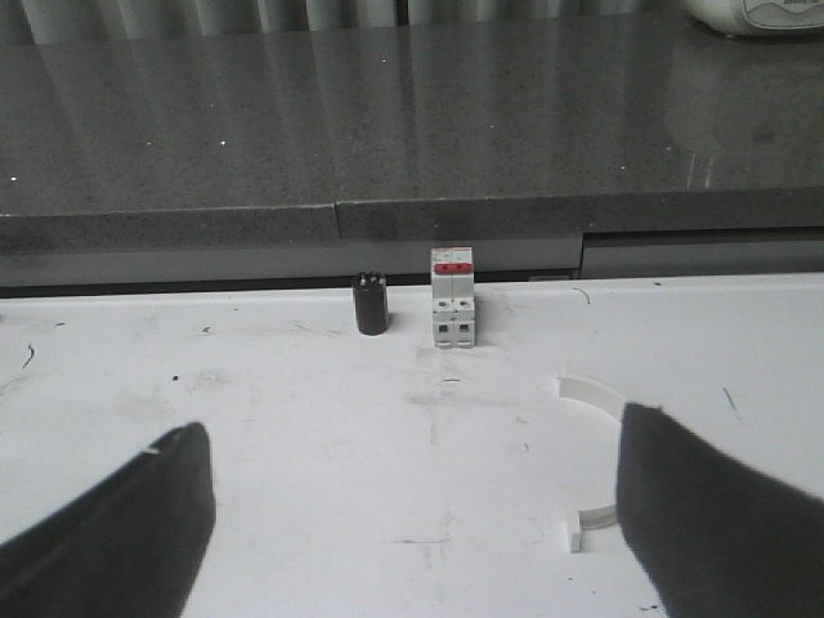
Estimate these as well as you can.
Query: Can you estimate how wide the breaker actually is? [mm] Roughly is fine. Reply in plain English.
Result: Looks like 33 millimetres.
Query: From end to end, how long is the breaker? [mm] Roughly is fine. Reply in plain English.
Result: Best guess, 83 millimetres.
Query: I'd like the distance from the camera to the breaker. [mm] Roughly is fine. Reply in plain English.
Result: Approximately 518 millimetres.
